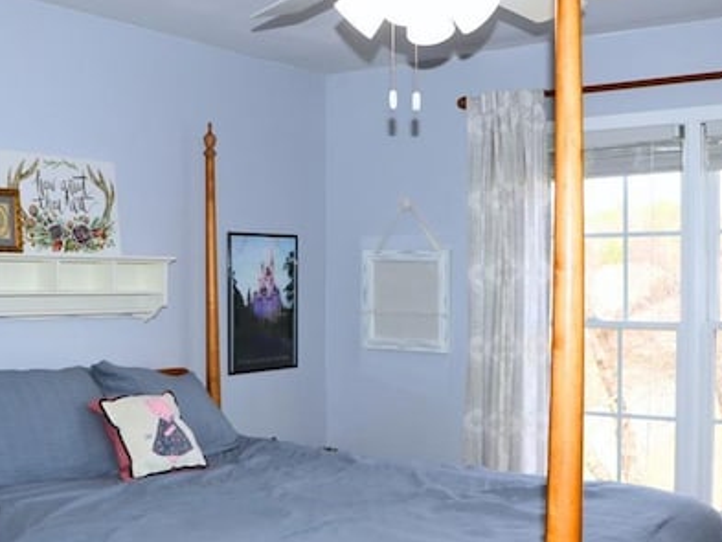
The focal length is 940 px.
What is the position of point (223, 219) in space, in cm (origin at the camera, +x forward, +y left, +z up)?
(443, 65, 24)

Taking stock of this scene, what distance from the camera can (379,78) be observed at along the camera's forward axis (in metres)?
4.88

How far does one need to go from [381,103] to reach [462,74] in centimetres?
48

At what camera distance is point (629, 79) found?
4180 millimetres

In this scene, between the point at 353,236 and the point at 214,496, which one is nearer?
the point at 214,496

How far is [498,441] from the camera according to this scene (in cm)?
428

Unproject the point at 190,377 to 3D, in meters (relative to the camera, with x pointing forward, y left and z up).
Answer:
(3.82, 0.70, -0.44)

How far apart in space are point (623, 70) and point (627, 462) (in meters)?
1.75

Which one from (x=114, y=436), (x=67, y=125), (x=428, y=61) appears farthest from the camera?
(x=428, y=61)

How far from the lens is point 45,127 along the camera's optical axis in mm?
3654

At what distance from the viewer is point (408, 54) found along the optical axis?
459cm

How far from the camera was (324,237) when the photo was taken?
508 cm

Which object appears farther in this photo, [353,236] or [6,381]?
[353,236]

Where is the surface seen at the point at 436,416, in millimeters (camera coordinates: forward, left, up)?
(4705, -378, -730)

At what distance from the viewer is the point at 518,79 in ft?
14.6

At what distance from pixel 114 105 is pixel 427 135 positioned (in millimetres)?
1577

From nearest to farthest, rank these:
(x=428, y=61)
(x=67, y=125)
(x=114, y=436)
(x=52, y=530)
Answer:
(x=52, y=530), (x=114, y=436), (x=67, y=125), (x=428, y=61)

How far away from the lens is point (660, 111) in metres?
4.11

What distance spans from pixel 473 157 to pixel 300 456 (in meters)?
1.70

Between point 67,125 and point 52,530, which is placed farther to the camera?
point 67,125

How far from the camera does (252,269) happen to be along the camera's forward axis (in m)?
4.58

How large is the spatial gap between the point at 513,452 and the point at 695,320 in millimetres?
979

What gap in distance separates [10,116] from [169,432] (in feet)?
4.46
